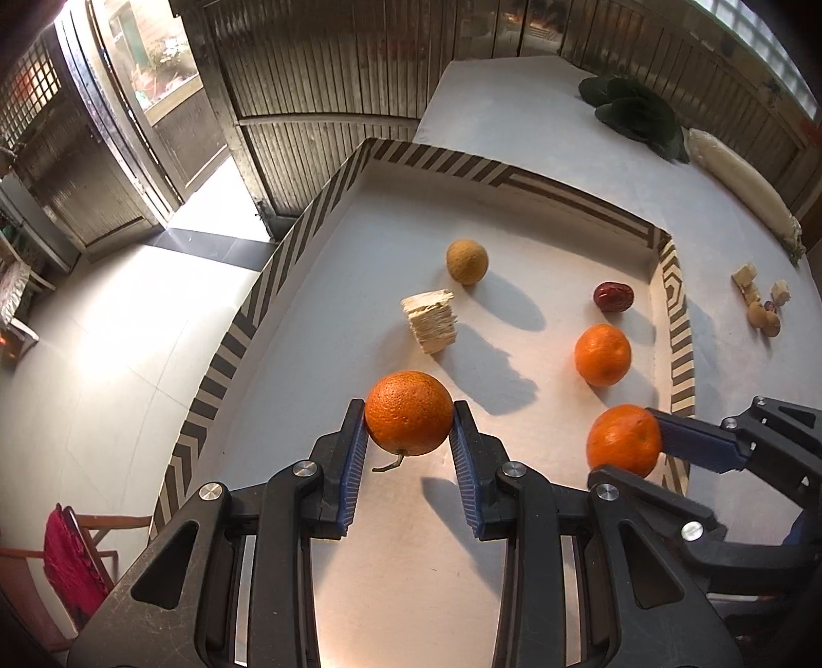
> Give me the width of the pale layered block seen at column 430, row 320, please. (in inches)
0.8 inches
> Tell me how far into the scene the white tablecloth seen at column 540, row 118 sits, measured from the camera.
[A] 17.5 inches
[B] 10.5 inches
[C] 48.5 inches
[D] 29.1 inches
B
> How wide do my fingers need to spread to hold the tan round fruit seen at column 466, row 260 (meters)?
0.024 meters
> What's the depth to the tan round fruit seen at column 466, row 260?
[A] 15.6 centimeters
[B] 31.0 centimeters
A
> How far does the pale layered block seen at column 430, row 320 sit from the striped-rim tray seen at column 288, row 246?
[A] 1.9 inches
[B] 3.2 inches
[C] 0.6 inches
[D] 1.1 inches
B
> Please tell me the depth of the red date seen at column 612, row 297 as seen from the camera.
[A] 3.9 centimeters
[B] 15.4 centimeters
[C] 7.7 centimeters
B
